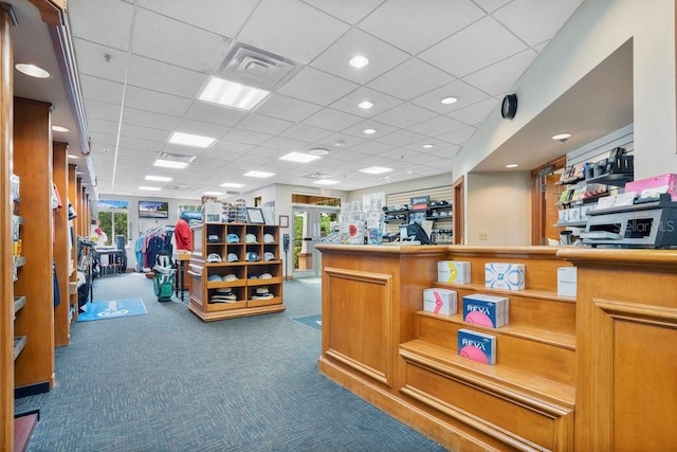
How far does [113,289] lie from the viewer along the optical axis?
8.43 meters

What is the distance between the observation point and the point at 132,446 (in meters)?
2.08

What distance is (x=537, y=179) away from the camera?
5723 millimetres

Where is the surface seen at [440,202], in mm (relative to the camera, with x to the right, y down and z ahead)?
(2686, -612, 8891)

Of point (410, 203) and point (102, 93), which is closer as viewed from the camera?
point (102, 93)

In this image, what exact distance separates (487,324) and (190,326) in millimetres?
4210

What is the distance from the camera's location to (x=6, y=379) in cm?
170

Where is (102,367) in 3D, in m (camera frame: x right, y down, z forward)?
(-2.34, 1.41, 3.35)

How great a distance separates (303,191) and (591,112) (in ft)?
28.2

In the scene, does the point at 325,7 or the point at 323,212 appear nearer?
the point at 325,7

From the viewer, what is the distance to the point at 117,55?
120 inches

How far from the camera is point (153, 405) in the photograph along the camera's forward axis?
257 centimetres

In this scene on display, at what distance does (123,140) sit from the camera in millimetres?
5719

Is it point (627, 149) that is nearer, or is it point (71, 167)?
point (627, 149)

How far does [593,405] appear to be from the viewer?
1.41 metres

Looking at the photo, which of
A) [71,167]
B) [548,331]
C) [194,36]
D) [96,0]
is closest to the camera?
[548,331]

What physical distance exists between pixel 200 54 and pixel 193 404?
2.97m

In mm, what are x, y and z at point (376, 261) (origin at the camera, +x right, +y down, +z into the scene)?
(290, 278, 2611)

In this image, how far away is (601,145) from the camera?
3994mm

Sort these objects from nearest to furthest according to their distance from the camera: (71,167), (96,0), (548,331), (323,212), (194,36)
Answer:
(548,331) → (96,0) → (194,36) → (71,167) → (323,212)

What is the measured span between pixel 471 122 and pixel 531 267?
3.35m

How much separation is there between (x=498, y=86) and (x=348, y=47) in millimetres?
1872

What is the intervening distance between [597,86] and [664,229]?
1.92 meters
